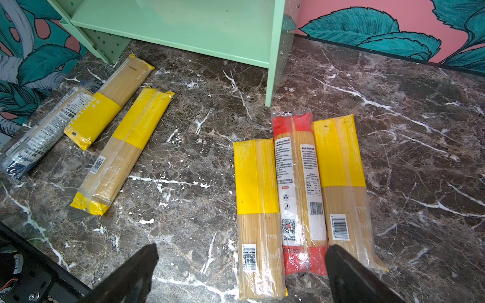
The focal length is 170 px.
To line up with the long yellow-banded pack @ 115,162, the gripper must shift left.
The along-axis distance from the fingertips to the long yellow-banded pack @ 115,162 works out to 10 inches.
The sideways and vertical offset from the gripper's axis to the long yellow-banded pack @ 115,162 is 11 inches left and 4 inches down.
